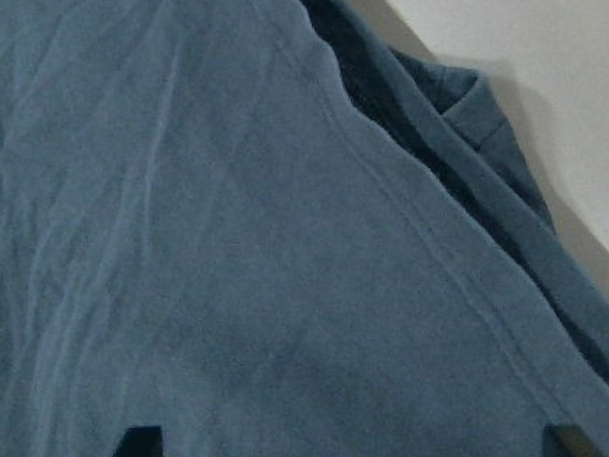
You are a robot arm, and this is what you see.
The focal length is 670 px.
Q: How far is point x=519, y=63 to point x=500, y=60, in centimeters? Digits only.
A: 0.6
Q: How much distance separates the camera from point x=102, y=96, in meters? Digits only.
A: 0.310
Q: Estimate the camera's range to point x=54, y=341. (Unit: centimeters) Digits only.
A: 32.2
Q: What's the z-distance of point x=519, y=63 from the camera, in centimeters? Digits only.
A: 21.6
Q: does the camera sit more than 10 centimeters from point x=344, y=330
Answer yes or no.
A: yes
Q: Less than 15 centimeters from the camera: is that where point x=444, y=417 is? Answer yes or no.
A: no
